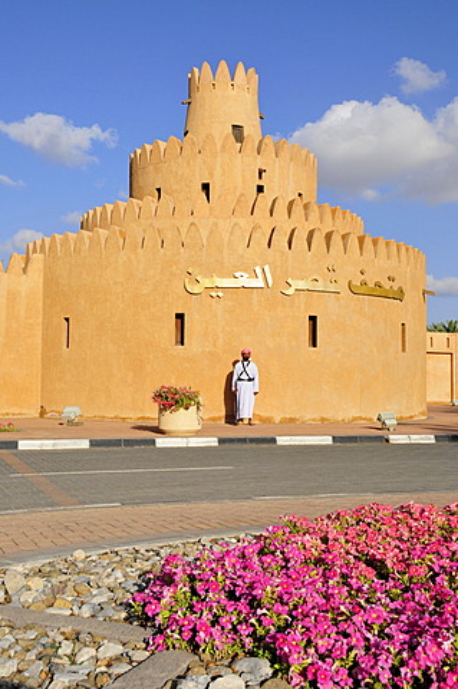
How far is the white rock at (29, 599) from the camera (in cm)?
469.9
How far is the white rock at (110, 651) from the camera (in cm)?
388.7
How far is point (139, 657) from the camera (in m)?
3.840
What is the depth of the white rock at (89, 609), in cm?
455.9
